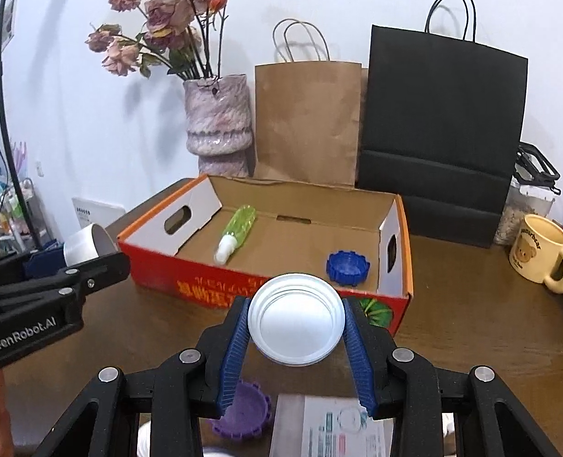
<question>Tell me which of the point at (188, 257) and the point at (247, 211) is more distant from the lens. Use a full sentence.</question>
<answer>Depth comparison of the point at (188, 257) and the point at (247, 211): the farther is the point at (247, 211).</answer>
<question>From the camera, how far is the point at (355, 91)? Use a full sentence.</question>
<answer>The camera is separated from the point at (355, 91) by 40.8 cm.</answer>
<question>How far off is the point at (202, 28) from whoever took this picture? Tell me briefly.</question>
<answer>The point at (202, 28) is at a depth of 34.5 cm.</answer>
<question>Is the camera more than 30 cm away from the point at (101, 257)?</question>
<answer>No</answer>
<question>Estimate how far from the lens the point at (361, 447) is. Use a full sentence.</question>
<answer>Measured from the camera, the point at (361, 447) is 13.2 cm away.</answer>
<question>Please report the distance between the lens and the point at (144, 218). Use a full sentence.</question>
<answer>The range from the camera to the point at (144, 218) is 33.5 cm.</answer>
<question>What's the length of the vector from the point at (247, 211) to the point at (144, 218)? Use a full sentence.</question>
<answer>The point at (247, 211) and the point at (144, 218) are 16.1 cm apart.</answer>
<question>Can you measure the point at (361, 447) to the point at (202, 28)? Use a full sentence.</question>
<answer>Going straight from the point at (361, 447) to the point at (202, 28) covers 52.5 cm.</answer>
